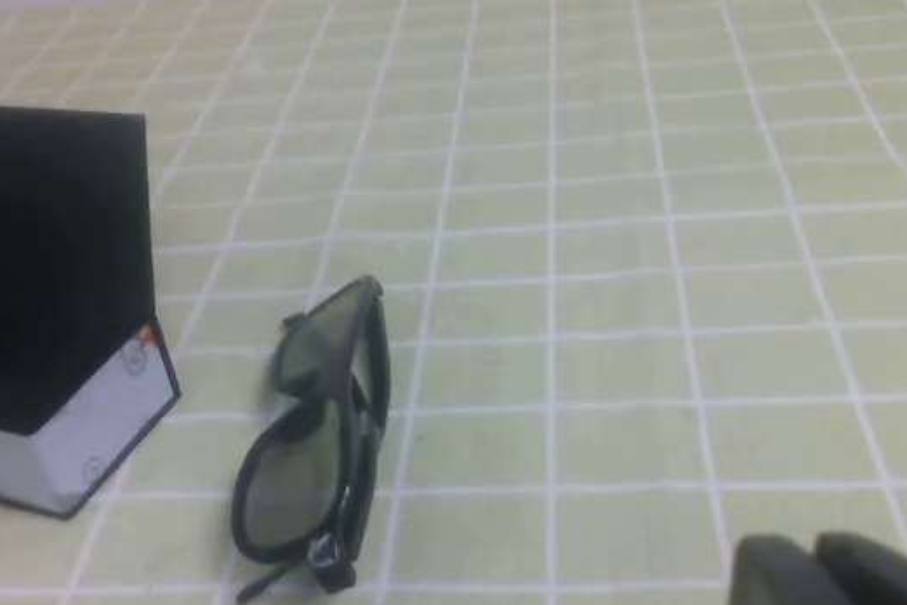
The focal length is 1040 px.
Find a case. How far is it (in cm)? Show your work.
Position in the image: (4, 282)
Edge pixels: (19, 108), (19, 505)
Size in the image = 505 - 108 = 397 px
True size ≈ 13.0 cm
Depth = focal length × true size / size in the image = 1040 × 13.0 / 397 = 34.1 cm
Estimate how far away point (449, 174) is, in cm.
48.4
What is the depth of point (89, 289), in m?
0.352
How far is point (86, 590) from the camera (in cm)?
31.5
